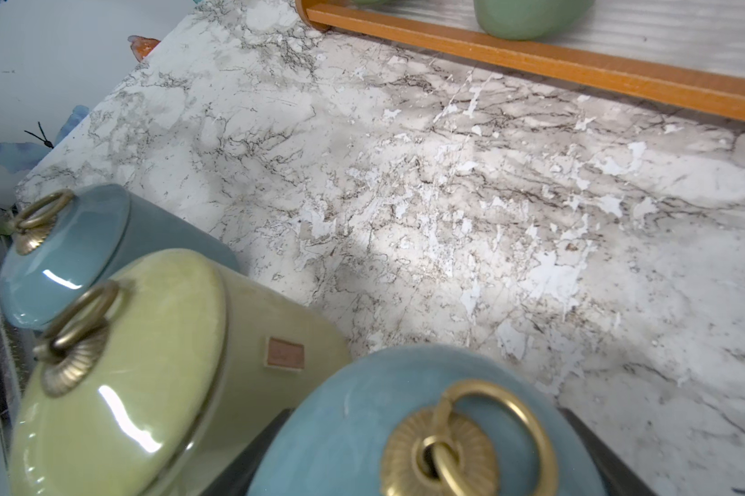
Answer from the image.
1. Am I to the right of the blue canister at 82,232, meaning I should slide left? Answer yes or no.
yes
2. Am I to the right of the pale yellow-green canister at 176,358, meaning I should slide left? Answer yes or no.
yes
3. In the approach direction, what's the distance between the fingertips and the blue canister at 82,232 (mm)?
66 mm
4. Looking at this wrist-camera photo, should the end effector go up or down to be pointed right at the blue canister at 82,232?
up
